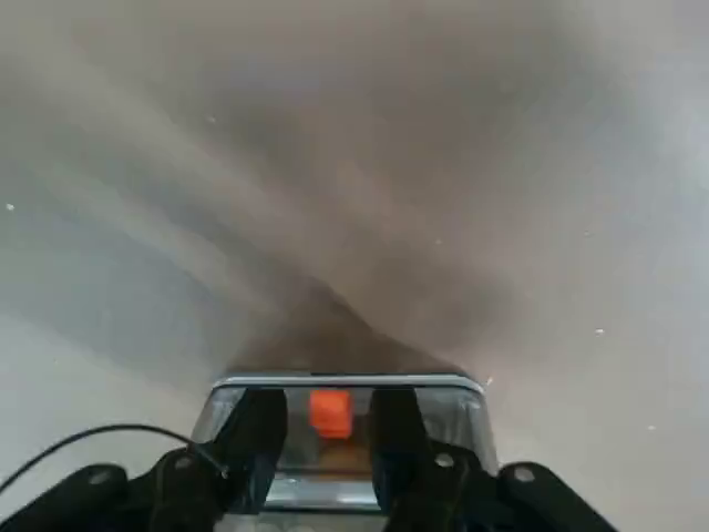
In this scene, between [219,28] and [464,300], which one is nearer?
[219,28]

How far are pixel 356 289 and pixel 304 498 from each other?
0.080 meters

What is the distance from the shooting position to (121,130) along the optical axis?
0.131 meters

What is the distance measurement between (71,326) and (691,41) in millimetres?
243

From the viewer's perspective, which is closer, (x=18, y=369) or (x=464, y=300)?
(x=464, y=300)

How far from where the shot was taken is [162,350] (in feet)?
0.649

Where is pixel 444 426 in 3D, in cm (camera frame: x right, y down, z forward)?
(3.7, 6.7, 18.3)

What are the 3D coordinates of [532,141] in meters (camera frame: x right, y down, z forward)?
(0.050, -0.037, 0.123)

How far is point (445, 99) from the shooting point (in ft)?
0.387

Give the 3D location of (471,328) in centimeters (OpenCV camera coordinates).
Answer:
(4.6, 2.3, 17.3)

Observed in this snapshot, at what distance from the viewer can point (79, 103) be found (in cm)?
12.7

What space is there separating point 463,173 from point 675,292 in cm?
9.3

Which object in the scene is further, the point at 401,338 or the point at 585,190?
the point at 401,338

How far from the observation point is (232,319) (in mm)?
181

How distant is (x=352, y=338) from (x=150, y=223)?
0.090m

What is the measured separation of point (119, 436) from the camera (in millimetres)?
252

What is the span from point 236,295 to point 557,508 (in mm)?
130

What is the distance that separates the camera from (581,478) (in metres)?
0.241

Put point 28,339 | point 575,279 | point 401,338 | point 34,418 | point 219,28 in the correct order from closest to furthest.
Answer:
point 219,28, point 575,279, point 401,338, point 28,339, point 34,418

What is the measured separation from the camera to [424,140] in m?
0.126

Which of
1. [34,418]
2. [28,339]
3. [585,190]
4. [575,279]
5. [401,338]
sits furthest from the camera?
[34,418]

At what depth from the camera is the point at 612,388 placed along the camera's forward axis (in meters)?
0.189

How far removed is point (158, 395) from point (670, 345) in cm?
23.7
